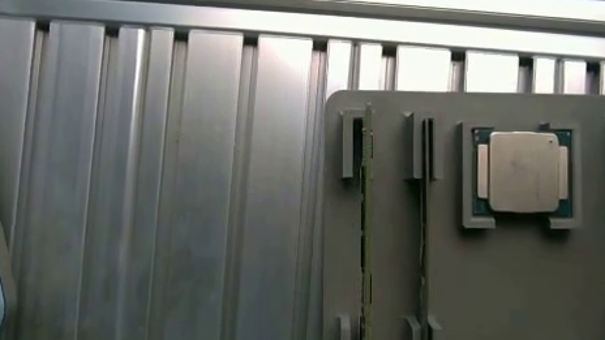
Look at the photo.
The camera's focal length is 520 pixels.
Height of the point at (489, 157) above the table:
0.8 inches
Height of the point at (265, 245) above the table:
0.0 inches
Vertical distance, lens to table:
11.4 inches
